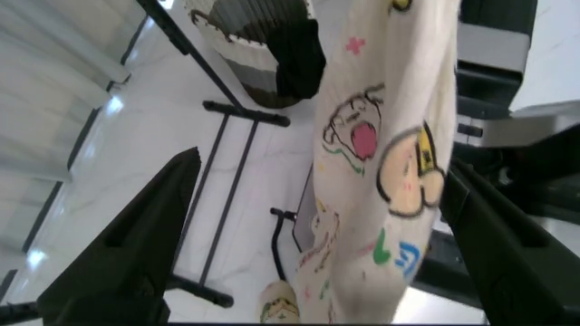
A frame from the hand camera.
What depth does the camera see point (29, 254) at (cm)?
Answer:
About 128.4cm
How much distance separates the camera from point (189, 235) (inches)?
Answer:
About 45.8in
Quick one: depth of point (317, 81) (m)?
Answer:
About 0.834m
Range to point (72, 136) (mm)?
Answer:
About 1373mm
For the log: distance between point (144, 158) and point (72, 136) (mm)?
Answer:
About 388mm
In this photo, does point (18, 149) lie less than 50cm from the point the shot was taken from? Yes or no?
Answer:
No
